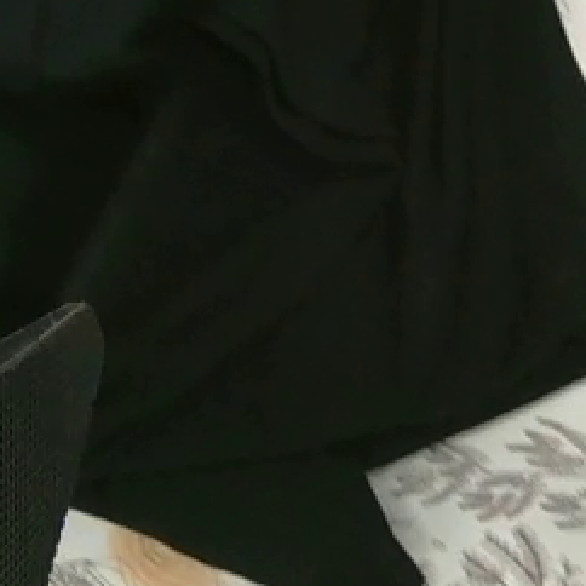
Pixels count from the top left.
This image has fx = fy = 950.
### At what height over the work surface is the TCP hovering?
I'd estimate 16.4 centimeters.

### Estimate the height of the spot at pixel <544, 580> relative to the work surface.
It's 0.0 centimeters up.

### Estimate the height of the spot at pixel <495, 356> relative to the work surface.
It's 2.3 centimeters up.

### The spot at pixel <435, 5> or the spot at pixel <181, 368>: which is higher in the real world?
It's the spot at pixel <181, 368>.

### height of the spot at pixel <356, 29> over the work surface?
Its height is 4.0 centimeters.

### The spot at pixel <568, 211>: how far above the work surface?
Its height is 1.7 centimeters.

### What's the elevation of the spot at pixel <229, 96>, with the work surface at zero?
Its height is 7.0 centimeters.

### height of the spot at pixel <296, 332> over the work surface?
It's 3.6 centimeters up.

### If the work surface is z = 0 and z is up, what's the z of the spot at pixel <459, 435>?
It's 0.0 centimeters up.

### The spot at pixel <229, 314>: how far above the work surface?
Its height is 4.9 centimeters.

